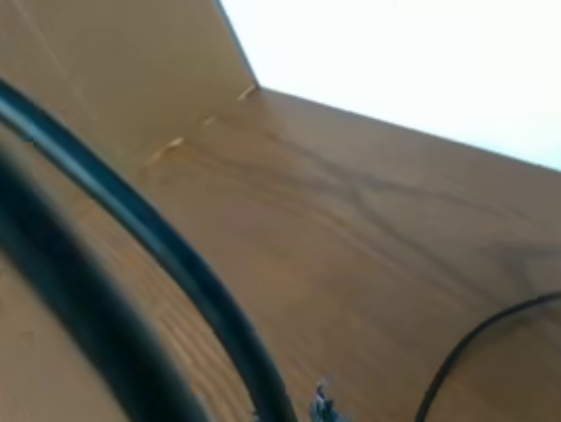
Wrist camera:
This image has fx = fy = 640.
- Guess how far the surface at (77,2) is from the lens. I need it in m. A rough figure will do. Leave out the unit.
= 0.76
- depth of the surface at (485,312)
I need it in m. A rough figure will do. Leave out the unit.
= 0.46
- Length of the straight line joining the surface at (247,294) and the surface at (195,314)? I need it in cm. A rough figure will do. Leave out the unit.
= 5
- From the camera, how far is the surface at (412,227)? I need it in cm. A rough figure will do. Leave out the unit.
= 56
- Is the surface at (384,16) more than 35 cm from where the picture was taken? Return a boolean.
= true
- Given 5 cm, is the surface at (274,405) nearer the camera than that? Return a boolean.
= false
